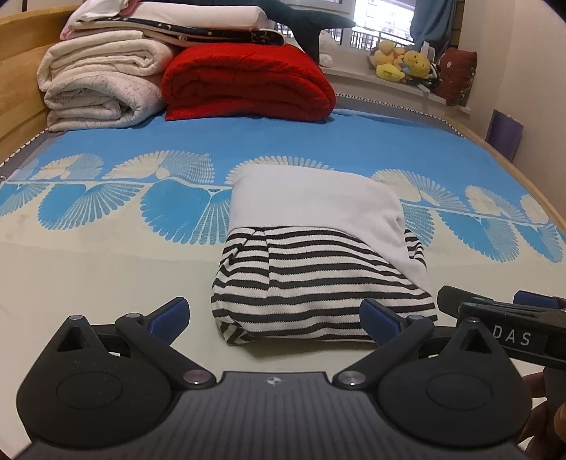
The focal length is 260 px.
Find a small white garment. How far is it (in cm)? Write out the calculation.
Location: (270, 195)
Opposite edges: (233, 186), (404, 236)
Size in pixels = √((404 - 233)² + (236 - 186)²) = 178 px
True size ≈ 25.2 cm
Distance from the camera = focal length · true size / size in pixels = 260 · 25.2 / 178 = 36.8 cm
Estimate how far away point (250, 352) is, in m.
0.257
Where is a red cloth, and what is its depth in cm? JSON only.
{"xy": [215, 79], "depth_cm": 68.5}
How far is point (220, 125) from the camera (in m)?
0.746
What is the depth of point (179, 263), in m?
0.343
